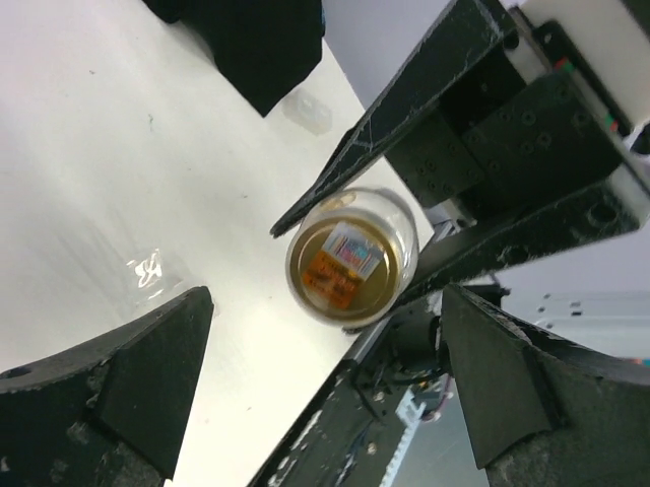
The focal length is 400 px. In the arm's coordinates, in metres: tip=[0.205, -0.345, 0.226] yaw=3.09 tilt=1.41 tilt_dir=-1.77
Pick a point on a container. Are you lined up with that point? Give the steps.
Container: pixel (352, 249)
Spot straight below the gripper: (324, 293)
Gap right in the image ~ -0.012 m (measured parallel to the ground, though from here the point appears right of the landing spot)
Gap up in the image ~ 0.004 m
Image right, in the arm's axes = (cos(yaw), sin(yaw)) = (cos(3.09), sin(3.09)) = (-0.999, 0.052)
Image up, in the arm's axes = (-sin(yaw), cos(yaw)) = (-0.052, -0.999)
Move = gap right * image right + gap up * image up = -0.012 * (-0.999, 0.052) + 0.004 * (-0.052, -0.999) = (0.012, -0.005) m
Goal = tip + move = (0.205, -0.345) + (0.012, -0.005) = (0.217, -0.350) m
Distance to move = sqrt(0.012**2 + (-0.005)**2) = 0.013 m
Lined up (within 0.02 m)? 0.013 < 0.02, so yes
